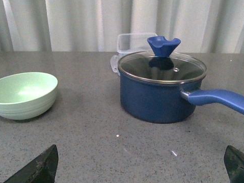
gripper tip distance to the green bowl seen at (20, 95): 0.413 m
